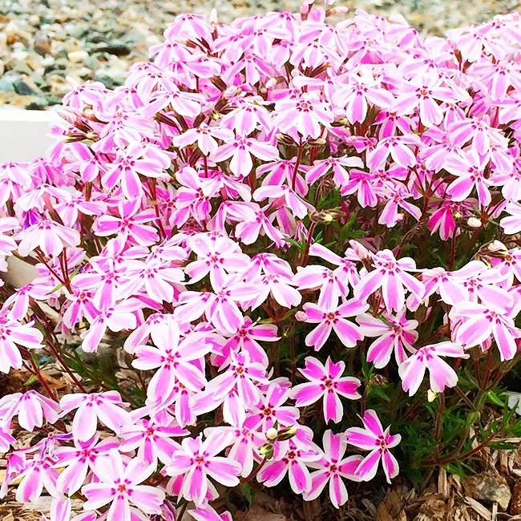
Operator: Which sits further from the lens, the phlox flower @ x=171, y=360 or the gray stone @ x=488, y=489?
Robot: the gray stone
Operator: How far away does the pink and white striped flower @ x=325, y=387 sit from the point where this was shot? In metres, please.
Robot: 0.32 meters
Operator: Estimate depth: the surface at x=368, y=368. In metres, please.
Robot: 0.33 meters
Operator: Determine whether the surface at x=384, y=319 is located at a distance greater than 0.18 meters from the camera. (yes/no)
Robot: yes
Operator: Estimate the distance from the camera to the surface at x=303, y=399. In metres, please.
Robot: 0.32 meters
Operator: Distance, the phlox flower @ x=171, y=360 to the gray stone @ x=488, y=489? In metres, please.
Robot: 0.14 meters
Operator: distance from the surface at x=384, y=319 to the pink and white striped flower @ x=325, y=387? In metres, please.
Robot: 0.03 meters
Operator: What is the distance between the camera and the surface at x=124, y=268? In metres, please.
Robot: 0.32 meters
